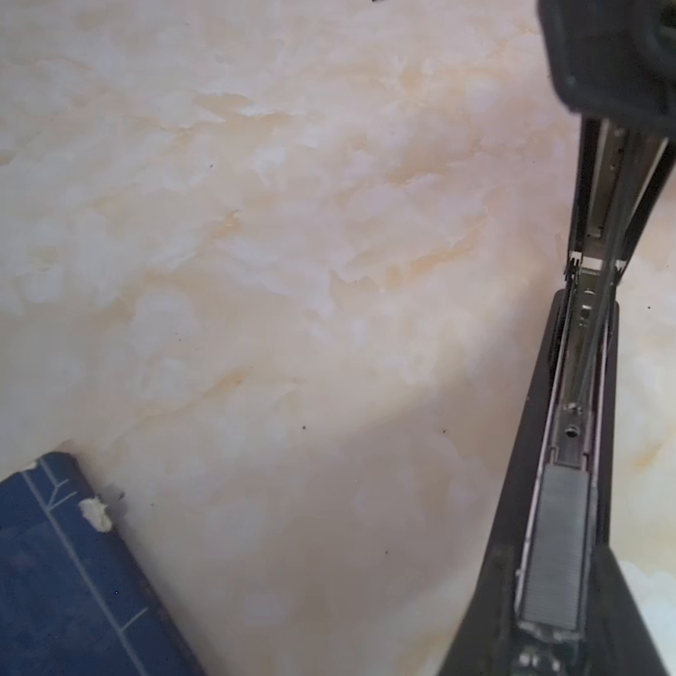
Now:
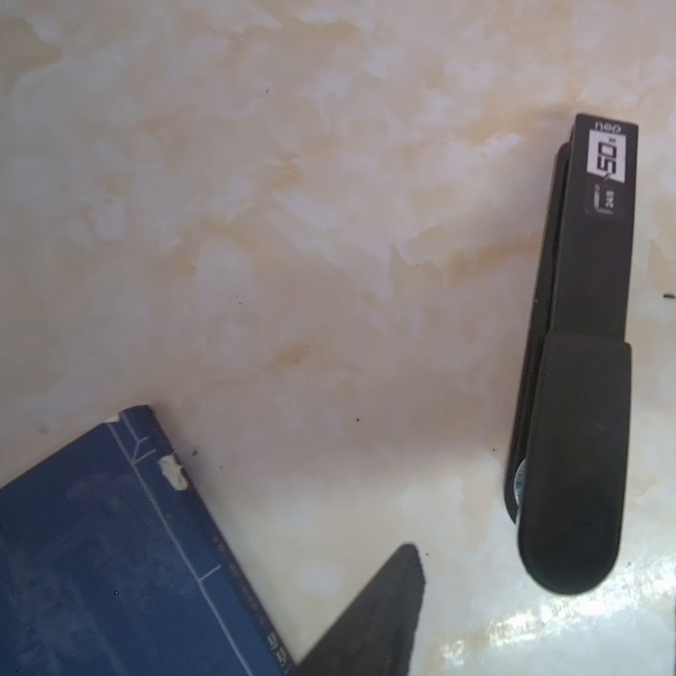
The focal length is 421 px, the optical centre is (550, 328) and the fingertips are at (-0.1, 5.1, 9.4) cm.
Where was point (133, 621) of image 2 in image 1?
out of view
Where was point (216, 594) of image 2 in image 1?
[140, 644]
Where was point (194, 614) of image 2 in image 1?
out of view
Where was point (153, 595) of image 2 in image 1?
[59, 662]
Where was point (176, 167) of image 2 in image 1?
[120, 234]
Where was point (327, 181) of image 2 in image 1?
[267, 226]
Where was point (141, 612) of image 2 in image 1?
out of view
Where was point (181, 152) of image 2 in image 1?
[127, 221]
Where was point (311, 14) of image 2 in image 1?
[250, 109]
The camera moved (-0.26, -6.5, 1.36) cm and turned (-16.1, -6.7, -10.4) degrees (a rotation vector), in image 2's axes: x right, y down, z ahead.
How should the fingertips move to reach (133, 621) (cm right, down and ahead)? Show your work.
Same point in image 1: out of view, so can't triangulate
Depth ≈ 15.6 cm
Right of the camera ≈ -15.5 cm
Down from the camera ≈ 10.2 cm
Offset = (right, down, depth) − fingertips = (-15.5, 10.2, 15.6) − (-0.1, 5.1, 9.4) = (-15.4, 5.1, 6.2) cm
Is that point where the fingertips would close? no
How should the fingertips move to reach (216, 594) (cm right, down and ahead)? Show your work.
Same point in image 1: (140, 644)
Lens distortion: small
With the camera's turn undone = (140, 644) rotated by (16.1, 6.7, 10.4) degrees = (237, 414)
Shift in y = 414 − 594 = -180 px
Pixels from centre = 414 − 328 = 86 px
Depth = (focal length × move down − pixels from centre × move ahead) ÷ shift = (421 × (-6.5) − 86 × 1.36) ÷ (-180) = (-2736.5 − 116.96) ÷ (-180) = -2853.46 ÷ (-180) = 15.9 cm
Right of the camera ≈ -12.7 cm
Down from the camera ≈ 9.5 cm
Offset = (right, down, depth) − fingertips = (-12.7, 9.5, 15.9) − (-0.1, 5.1, 9.4) = (-12.6, 4.4, 6.5) cm
Is that point where the fingertips would close? no
